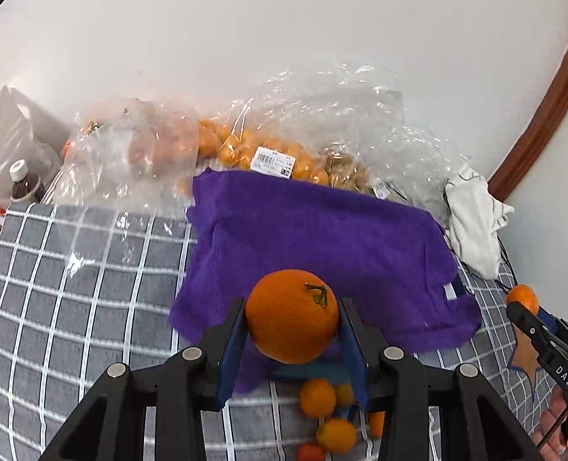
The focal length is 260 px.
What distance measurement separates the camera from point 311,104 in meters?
0.370

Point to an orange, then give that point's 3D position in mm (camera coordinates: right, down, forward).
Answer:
(291, 315), at (3, 32, 96)

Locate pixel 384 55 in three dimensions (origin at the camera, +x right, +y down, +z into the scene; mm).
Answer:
(163, -294, 335)

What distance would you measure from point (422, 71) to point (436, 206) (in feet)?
0.886

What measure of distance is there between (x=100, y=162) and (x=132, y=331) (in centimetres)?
18.8

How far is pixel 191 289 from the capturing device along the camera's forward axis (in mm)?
208

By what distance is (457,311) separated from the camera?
0.950ft

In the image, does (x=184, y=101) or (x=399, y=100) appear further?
(x=399, y=100)

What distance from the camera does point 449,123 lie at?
43.8cm

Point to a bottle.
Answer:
[21,181]

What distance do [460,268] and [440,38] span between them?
41.4 centimetres

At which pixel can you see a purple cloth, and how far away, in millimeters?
[321,245], 313 millimeters

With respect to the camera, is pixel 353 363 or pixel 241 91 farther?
pixel 241 91

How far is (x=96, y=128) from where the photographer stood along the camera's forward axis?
0.234 m

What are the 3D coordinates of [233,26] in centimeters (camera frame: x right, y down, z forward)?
(-7.5, -29.7, 28.7)

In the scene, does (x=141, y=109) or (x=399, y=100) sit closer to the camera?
(x=141, y=109)

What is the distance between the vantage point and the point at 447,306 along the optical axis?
0.996ft

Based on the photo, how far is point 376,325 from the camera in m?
0.258

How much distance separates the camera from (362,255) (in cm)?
32.1

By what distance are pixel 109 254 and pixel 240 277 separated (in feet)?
0.459
